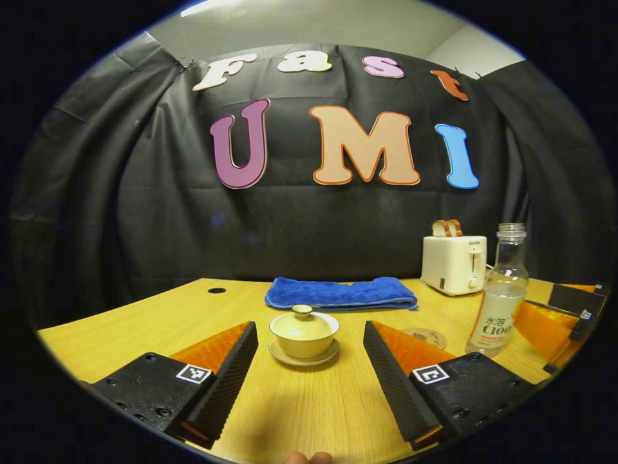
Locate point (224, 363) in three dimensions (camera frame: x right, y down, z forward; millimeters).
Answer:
(-45, 77, 82)

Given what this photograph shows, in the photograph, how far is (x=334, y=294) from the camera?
1.314 feet

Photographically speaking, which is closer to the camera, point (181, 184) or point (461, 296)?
point (461, 296)

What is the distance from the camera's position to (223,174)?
0.61 meters

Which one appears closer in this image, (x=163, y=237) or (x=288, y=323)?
(x=288, y=323)

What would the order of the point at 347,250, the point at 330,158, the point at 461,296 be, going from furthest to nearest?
the point at 347,250, the point at 330,158, the point at 461,296

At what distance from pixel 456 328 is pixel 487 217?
1.855 ft

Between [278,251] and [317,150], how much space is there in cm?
36.2

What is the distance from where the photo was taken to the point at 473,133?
0.53 m

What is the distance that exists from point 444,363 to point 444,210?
645 mm

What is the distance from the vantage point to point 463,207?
55.7 centimetres

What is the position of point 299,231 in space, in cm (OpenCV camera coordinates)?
(-2.8, -0.3, 60.9)

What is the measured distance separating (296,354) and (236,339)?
126mm

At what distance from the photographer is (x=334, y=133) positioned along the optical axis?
551mm

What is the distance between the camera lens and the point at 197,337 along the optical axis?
0.25 m

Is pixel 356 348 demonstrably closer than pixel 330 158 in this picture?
Yes

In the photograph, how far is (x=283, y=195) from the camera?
1.956 feet

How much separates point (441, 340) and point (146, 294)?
855 mm

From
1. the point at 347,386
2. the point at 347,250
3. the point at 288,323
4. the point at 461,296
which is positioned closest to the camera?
the point at 347,386

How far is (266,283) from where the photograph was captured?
62.0 cm

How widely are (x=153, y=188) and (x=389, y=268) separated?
2.792 ft

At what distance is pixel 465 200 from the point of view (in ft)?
1.82

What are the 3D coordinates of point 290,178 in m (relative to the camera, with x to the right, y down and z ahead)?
(-0.054, -0.177, 0.588)
